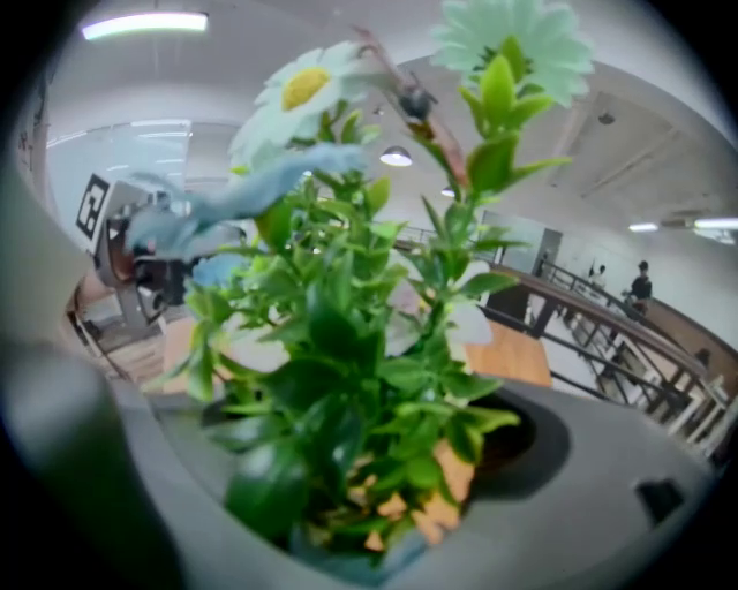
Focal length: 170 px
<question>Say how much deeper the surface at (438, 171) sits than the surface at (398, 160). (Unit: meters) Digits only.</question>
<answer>2.53</answer>
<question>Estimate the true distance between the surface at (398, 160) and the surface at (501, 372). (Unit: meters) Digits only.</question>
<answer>3.27</answer>
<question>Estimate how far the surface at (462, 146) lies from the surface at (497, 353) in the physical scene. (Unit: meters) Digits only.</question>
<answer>5.64</answer>
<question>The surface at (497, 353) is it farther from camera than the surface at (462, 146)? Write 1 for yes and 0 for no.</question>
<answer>0</answer>
